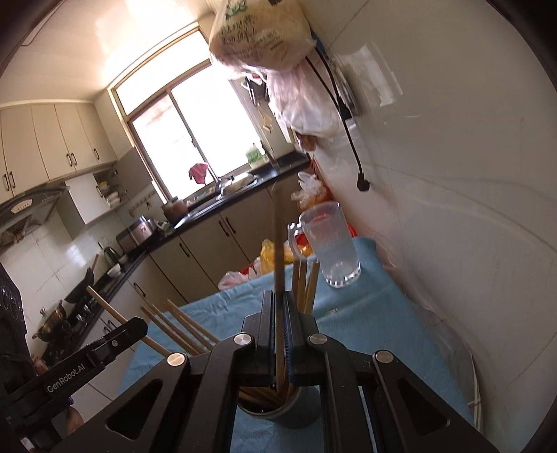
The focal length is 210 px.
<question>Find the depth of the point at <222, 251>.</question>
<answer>Roughly 5.1 ft from the viewpoint.</answer>
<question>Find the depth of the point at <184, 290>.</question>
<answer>Roughly 5.6 ft from the viewpoint.</answer>
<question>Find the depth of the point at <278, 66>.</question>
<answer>Roughly 1.2 ft from the viewpoint.</answer>
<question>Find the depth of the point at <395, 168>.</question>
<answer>Roughly 1.2 ft from the viewpoint.</answer>
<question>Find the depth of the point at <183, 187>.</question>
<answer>Roughly 6.4 ft from the viewpoint.</answer>
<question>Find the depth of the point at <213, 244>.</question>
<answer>Roughly 5.0 ft from the viewpoint.</answer>
